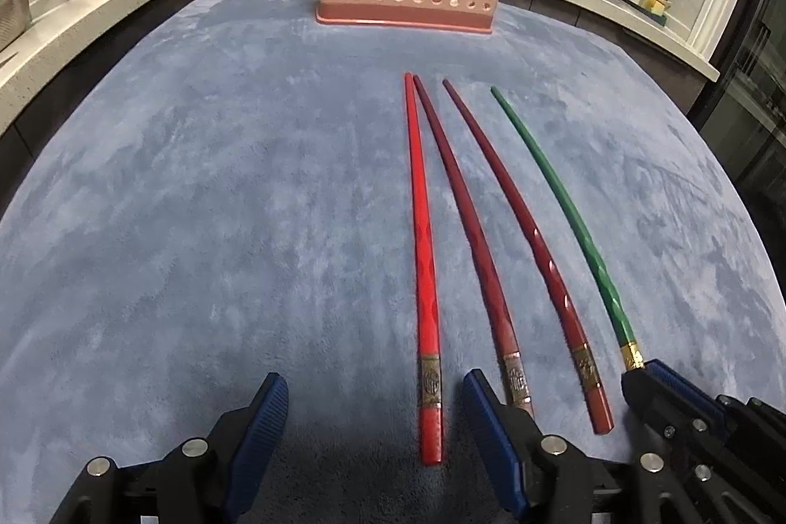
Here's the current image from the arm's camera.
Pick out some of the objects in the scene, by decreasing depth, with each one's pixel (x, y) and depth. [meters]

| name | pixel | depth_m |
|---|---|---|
| red chopstick | [505, 339] | 0.133 |
| red chopstick | [599, 410] | 0.120 |
| red chopstick | [430, 409] | 0.119 |

